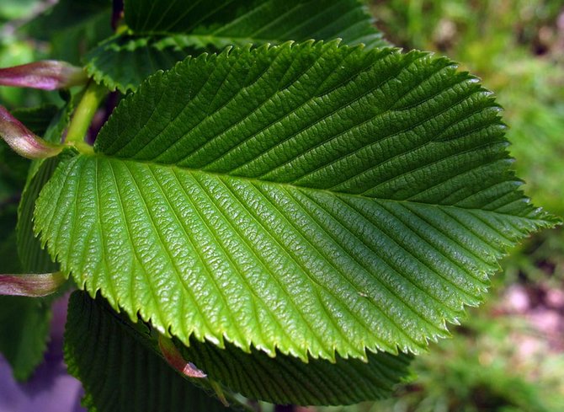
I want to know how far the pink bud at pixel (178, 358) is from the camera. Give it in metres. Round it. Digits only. 0.13
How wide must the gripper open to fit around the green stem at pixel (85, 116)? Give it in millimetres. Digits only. 3
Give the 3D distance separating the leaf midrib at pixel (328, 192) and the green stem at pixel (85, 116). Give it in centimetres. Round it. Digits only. 5
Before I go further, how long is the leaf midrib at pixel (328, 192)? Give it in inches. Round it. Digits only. 3
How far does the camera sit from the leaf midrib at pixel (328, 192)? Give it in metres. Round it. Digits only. 0.14
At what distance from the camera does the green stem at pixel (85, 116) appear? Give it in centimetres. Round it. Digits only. 15
